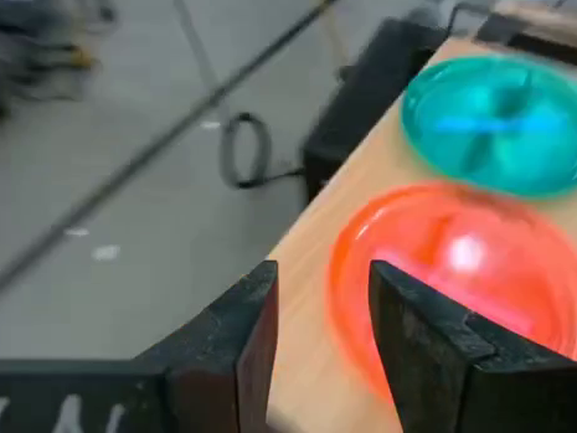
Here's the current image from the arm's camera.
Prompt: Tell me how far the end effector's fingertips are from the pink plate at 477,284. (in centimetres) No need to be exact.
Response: 18 cm

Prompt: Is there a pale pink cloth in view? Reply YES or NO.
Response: NO

